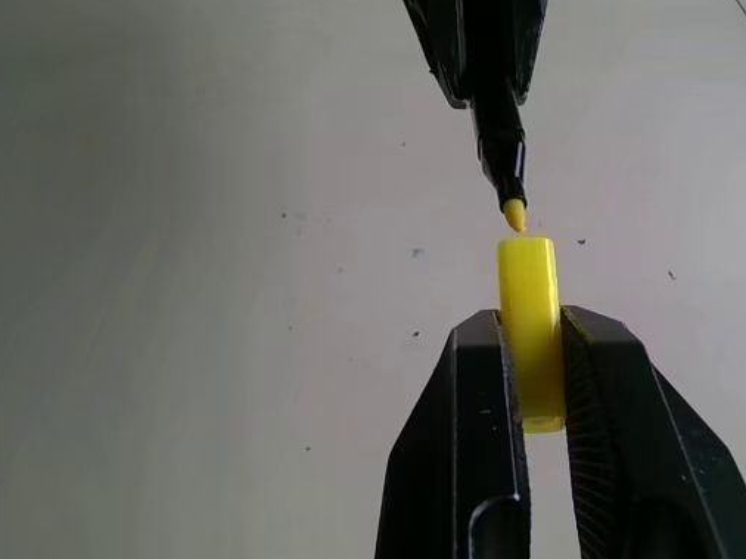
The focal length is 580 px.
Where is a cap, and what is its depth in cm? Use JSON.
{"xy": [531, 322], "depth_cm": 9.5}
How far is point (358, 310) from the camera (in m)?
0.217
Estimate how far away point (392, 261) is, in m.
0.230
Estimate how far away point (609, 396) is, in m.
0.069
